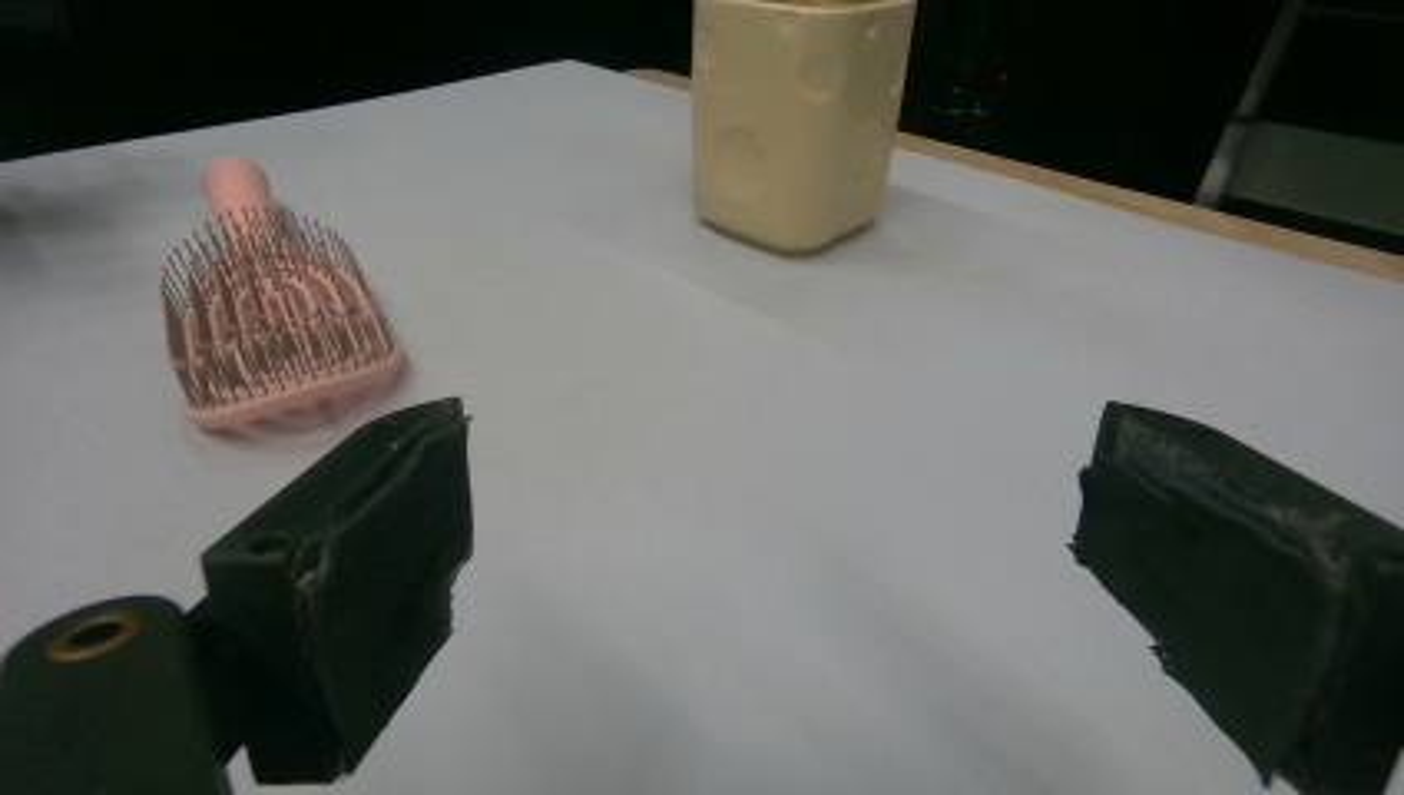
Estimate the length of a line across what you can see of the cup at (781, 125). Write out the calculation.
Actual size ≈ 9.6 cm
Endpoints: (693, 125), (895, 125)
Size in pixels = 895 - 693 = 202 px
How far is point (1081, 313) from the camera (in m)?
0.313
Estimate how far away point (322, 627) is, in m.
0.062
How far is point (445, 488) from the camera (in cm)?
8.5
